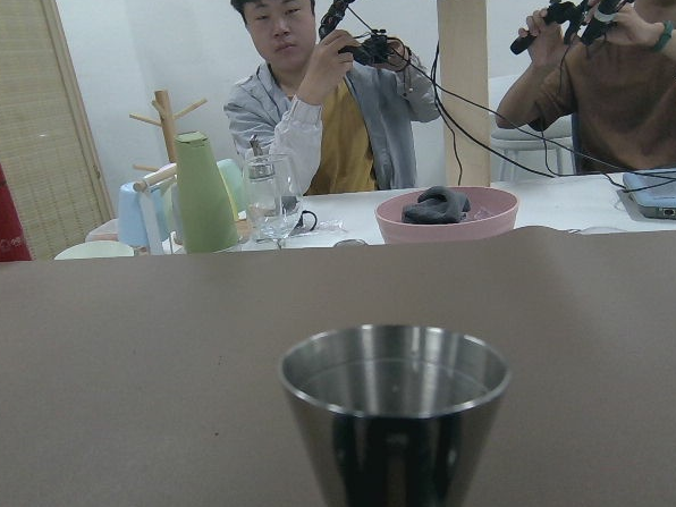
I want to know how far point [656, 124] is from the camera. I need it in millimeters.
Point [656, 124] sits about 1364mm away.
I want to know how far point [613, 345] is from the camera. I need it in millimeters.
Point [613, 345] sits about 342mm away.
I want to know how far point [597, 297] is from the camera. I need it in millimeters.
Point [597, 297] sits about 405mm away.
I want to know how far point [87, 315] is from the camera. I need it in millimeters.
Point [87, 315] sits about 499mm away.
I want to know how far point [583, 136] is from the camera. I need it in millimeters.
Point [583, 136] sits about 1485mm away.
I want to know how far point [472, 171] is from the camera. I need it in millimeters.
Point [472, 171] sits about 1115mm away.
